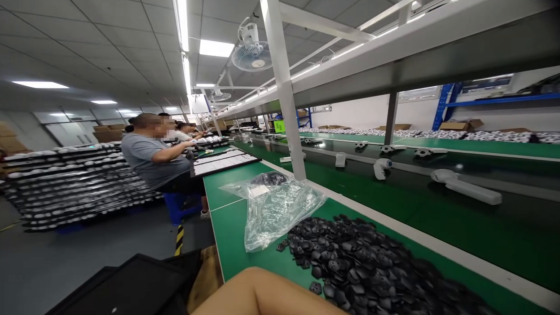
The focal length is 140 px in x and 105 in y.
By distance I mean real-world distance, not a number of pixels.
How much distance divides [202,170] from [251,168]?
33.2 centimetres

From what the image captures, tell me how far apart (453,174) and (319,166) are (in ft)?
1.537

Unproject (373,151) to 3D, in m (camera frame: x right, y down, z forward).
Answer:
(0.686, -0.055, 0.987)

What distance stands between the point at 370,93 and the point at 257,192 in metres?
1.044

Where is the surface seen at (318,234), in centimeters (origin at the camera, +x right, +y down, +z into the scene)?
(8.9, 23.1, 32.3)

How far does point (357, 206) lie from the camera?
1.337ft

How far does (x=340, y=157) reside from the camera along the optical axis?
2.475 feet

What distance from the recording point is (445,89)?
175.2 cm

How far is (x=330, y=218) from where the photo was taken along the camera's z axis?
376 millimetres

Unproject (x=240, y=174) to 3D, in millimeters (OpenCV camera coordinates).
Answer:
(-215, 121, 790)

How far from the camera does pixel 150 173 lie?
1.190 metres

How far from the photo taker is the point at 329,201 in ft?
1.416

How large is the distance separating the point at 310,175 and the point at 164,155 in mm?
1045

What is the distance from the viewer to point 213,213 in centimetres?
47.9

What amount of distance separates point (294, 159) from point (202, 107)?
1.912m

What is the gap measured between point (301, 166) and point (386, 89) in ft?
2.847

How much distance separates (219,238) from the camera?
14.52 inches

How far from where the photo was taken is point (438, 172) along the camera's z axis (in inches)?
18.76
